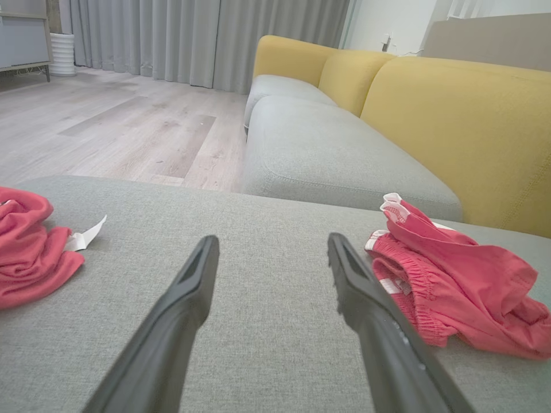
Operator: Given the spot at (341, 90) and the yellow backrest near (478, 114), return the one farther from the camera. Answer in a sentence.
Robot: Of the spot at (341, 90) and the yellow backrest near (478, 114), the more remote from the camera is the spot at (341, 90).
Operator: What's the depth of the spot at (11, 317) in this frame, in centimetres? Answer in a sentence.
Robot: The spot at (11, 317) is at a depth of 19.9 centimetres.
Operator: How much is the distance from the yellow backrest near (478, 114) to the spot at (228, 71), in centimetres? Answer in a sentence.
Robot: Going straight from the yellow backrest near (478, 114) to the spot at (228, 71) covers 327.5 centimetres.
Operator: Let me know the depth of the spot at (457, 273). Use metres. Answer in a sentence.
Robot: Measured from the camera, the spot at (457, 273) is 0.251 metres away.
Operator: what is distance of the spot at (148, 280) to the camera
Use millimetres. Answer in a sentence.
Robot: The spot at (148, 280) sits 250 millimetres from the camera.
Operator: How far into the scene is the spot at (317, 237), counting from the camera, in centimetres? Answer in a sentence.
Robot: From where the picture was taken, the spot at (317, 237) is about 36.1 centimetres away.
